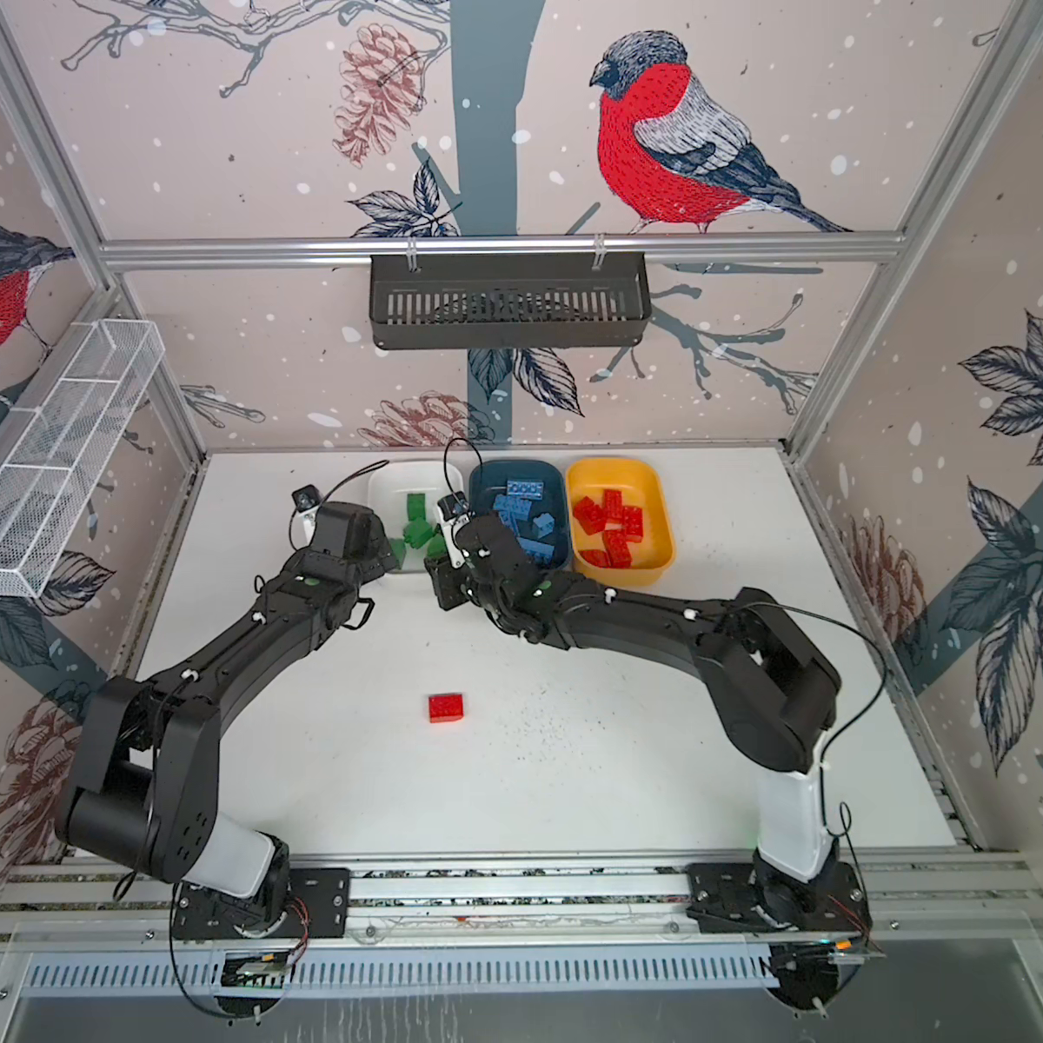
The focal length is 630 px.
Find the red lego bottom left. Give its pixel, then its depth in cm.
(444, 707), 89.3 cm
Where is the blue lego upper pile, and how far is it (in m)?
(534, 490), 1.152 m
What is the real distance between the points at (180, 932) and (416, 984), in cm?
27.8
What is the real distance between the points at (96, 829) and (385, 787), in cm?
45.9
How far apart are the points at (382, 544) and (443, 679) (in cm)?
23.8
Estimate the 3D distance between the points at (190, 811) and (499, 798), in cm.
48.9
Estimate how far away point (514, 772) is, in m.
0.848
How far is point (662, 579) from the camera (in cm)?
101.9
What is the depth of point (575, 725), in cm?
88.9
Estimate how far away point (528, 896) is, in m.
0.764
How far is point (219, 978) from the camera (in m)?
0.706
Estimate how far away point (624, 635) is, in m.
0.603
